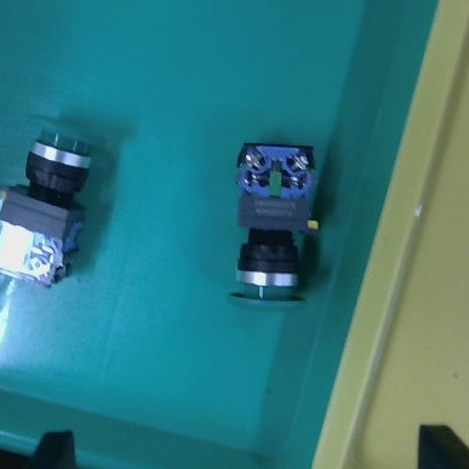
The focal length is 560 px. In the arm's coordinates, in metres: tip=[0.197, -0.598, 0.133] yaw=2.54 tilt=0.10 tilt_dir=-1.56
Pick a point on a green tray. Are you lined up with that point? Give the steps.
Green tray: at (181, 55)
Spot straight below the gripper: (240, 341)
Offset right in the picture ~ -0.027 m
Offset up in the picture ~ 0.145 m
Picture right, in the arm's axes = (cos(yaw), sin(yaw)) = (cos(2.54), sin(2.54)) = (-0.824, 0.566)
Picture up, in the arm's axes = (-sin(yaw), cos(yaw)) = (-0.566, -0.824)
Move = offset right * picture right + offset up * picture up = -0.027 * (-0.824, 0.566) + 0.145 * (-0.566, -0.824) = (-0.060, -0.135) m
New position = tip + move = (0.197, -0.598) + (-0.060, -0.135) = (0.137, -0.733) m
Length of the move = sqrt((-0.060)**2 + (-0.135)**2) = 0.148 m
Lined up (within 0.02 m)? 0.148 >= 0.02, so no
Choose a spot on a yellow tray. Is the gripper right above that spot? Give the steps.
Yellow tray: at (467, 339)
Spot straight below the gripper: (240, 341)
Offset right in the picture ~ 0.113 m
Offset up in the picture ~ -0.001 m
Picture right, in the arm's axes = (cos(yaw), sin(yaw)) = (cos(2.54), sin(2.54)) = (-0.824, 0.566)
Picture up, in the arm's axes = (-sin(yaw), cos(yaw)) = (-0.566, -0.824)
Move = offset right * picture right + offset up * picture up = 0.113 * (-0.824, 0.566) + (-0.001) * (-0.566, -0.824) = (-0.093, 0.065) m
New position = tip + move = (0.197, -0.598) + (-0.093, 0.065) = (0.104, -0.533) m
Length of the move = sqrt((-0.093)**2 + 0.065**2) = 0.113 m
Lined up (within 0.02 m)? 0.113 >= 0.02, so no
